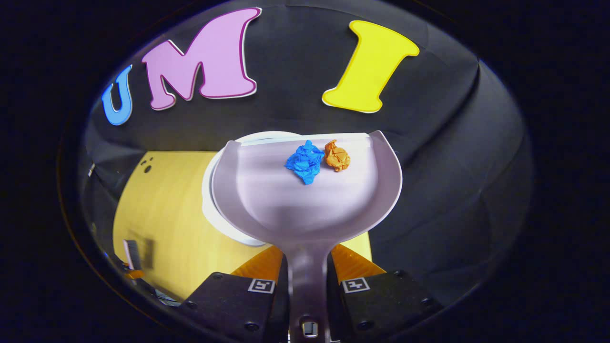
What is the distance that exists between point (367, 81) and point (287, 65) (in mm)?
152

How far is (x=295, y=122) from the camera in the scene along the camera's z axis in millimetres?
339

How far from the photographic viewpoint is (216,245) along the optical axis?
286mm

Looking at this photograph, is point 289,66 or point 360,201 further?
point 289,66

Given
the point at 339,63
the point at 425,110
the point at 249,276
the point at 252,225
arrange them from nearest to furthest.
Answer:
the point at 249,276
the point at 252,225
the point at 339,63
the point at 425,110

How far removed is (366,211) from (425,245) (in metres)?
0.71

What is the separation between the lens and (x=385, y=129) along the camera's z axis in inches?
12.97

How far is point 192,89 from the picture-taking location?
8.46 inches

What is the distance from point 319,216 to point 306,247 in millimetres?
49

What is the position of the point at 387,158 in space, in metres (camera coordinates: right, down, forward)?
(0.088, -0.021, 0.147)

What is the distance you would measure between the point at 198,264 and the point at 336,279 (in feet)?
1.22

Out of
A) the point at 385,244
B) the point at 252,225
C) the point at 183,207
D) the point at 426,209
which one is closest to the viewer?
the point at 252,225

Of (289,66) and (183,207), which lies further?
(183,207)

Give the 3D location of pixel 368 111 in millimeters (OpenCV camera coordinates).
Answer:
(137, -160, 289)

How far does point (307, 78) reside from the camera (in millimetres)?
228

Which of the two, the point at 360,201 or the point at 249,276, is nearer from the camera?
the point at 249,276

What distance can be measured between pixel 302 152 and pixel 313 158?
0.02 metres

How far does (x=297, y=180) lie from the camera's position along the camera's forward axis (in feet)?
0.57

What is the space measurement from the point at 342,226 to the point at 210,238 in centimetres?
33.4

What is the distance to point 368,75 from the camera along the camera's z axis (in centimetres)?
20.6

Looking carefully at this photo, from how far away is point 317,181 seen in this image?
0.17 m

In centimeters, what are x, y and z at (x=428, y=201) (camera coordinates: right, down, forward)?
(51.8, 12.5, 48.5)

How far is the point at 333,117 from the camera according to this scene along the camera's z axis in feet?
1.04
